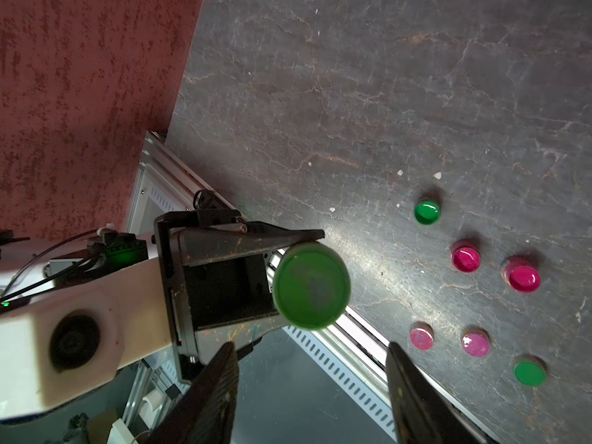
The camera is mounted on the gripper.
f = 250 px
Which way should you move, and how far in each direction, so you point directly at the green lid located at <311, 278>?
1 millimeter left / 21 millimeters up.
How far must the end effector move forward until its tips are level with the green lid located at <311, 278>?
19 millimeters.
